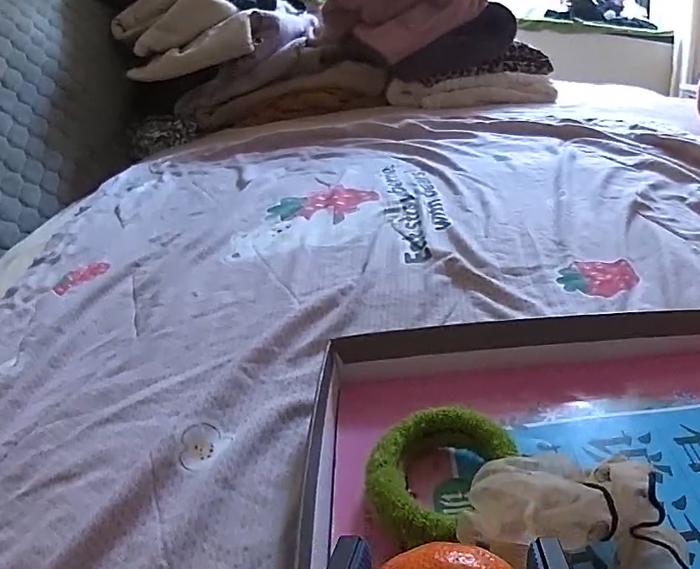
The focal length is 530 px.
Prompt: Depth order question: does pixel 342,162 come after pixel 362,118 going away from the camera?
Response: no

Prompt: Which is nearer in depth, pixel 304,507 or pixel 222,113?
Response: pixel 304,507

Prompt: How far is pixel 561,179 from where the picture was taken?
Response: roughly 575 mm

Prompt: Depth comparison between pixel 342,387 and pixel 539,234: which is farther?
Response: pixel 539,234

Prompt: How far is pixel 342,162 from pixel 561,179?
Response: roughly 282 mm

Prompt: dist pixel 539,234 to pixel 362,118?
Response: roughly 700 mm

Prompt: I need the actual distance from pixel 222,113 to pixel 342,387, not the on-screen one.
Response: roughly 1052 mm

